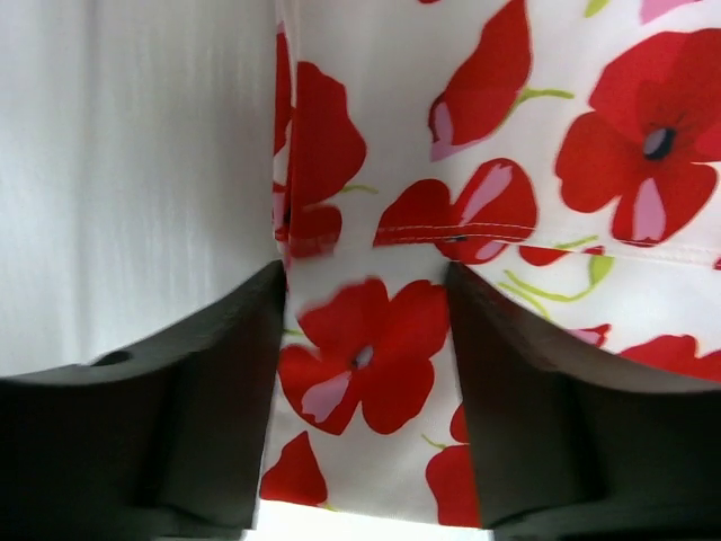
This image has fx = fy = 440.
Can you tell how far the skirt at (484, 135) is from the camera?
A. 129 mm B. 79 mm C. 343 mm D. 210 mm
A. 129 mm
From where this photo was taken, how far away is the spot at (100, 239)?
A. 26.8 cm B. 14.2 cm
B. 14.2 cm
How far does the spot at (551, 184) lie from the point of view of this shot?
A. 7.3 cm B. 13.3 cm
B. 13.3 cm
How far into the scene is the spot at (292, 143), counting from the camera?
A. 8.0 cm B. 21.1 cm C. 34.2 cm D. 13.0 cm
D. 13.0 cm
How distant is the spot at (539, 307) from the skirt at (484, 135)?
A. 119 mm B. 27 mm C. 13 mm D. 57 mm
D. 57 mm
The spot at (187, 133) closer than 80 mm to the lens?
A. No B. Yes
A. No
